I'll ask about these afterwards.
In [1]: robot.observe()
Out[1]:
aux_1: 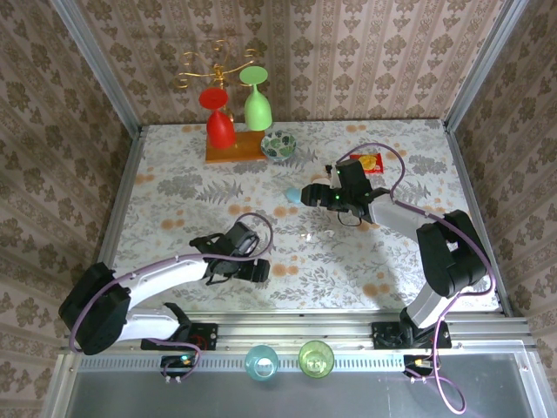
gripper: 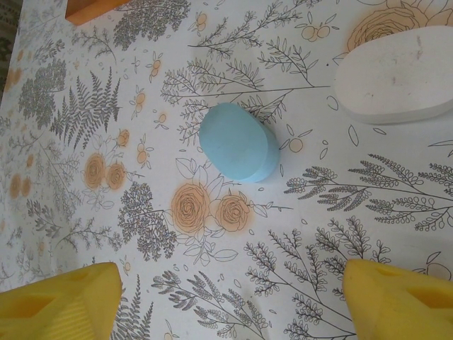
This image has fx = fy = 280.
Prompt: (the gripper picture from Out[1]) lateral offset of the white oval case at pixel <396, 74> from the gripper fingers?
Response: right by 0.08 m

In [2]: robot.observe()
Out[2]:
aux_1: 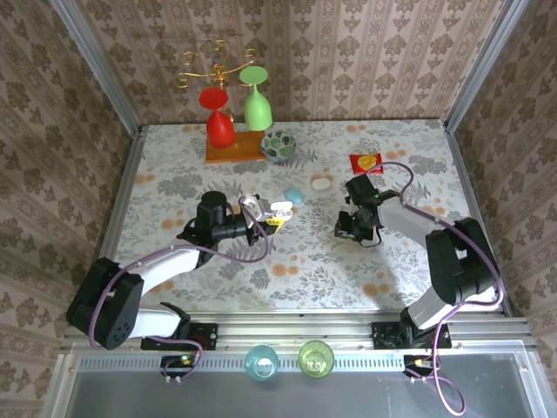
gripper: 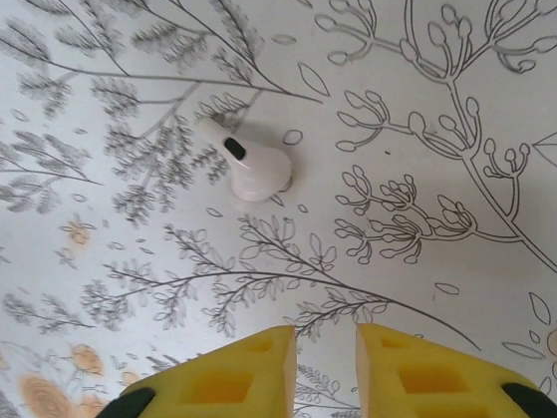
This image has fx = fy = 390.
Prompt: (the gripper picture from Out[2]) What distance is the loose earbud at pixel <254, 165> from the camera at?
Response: around 0.12 m

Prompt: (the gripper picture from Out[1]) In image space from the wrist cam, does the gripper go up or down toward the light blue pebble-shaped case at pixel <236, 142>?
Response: up

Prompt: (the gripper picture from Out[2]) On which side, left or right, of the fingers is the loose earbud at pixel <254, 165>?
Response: left

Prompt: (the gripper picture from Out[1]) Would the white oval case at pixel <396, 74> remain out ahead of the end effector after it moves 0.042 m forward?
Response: yes

